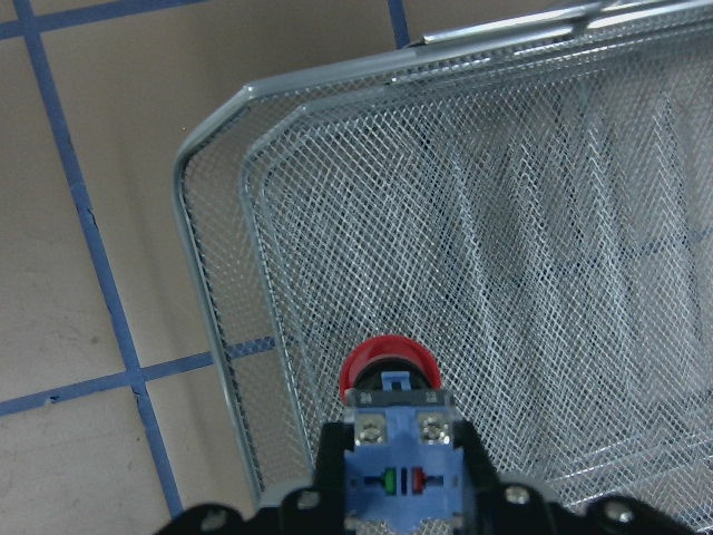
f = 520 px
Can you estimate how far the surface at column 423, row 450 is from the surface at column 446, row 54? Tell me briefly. Close to 13.3 cm.
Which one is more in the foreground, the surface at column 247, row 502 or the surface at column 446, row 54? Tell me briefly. The closer one is the surface at column 446, row 54.
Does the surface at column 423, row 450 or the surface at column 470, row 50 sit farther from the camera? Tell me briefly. The surface at column 470, row 50 is farther.
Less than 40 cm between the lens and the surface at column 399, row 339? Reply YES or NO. YES
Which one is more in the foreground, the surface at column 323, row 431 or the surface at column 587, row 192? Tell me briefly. The surface at column 323, row 431 is in front.
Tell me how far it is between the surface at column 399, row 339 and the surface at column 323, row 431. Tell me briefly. It's about 7.4 cm.
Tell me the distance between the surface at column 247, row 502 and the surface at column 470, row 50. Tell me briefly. About 34.7 cm.
